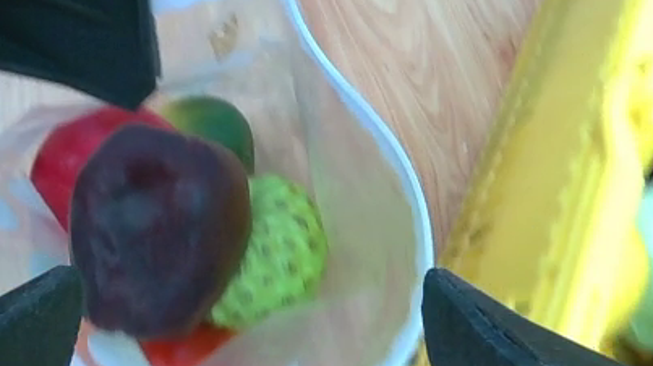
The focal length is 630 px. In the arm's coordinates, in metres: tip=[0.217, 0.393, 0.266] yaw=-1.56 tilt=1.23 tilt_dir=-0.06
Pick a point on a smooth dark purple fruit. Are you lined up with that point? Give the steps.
Smooth dark purple fruit: pixel (161, 221)
Spot straight below the gripper: (198, 354)
Gap right in the image ≈ -0.021 m
Gap up in the image ≈ 0.039 m
Image right, in the arm's axes = (cos(yaw), sin(yaw)) = (cos(-1.56), sin(-1.56)) = (0.011, -1.000)
Image up, in the arm's axes = (-sin(yaw), cos(yaw)) = (1.000, 0.011)
Move = gap right · image right + gap up · image up = -0.021 · (0.011, -1.000) + 0.039 · (1.000, 0.011) = (0.039, 0.021) m
Target = tip + move = (0.217, 0.393) + (0.039, 0.021) = (0.256, 0.414) m
Length of the move = √(0.039² + 0.021²) = 0.044 m
Lined up (within 0.02 m)? 0.044 ≥ 0.02, so no
